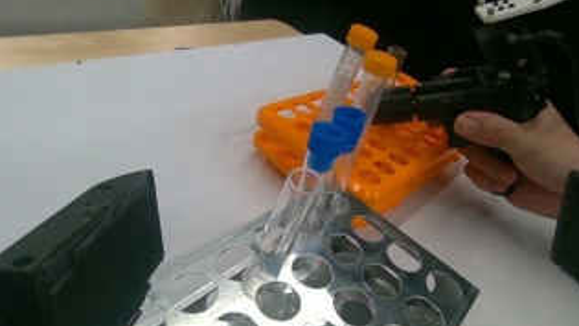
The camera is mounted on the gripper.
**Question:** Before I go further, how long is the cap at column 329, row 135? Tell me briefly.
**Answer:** It's 0.022 m long.

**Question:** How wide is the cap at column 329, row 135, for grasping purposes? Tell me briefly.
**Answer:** Roughly 0.014 m.

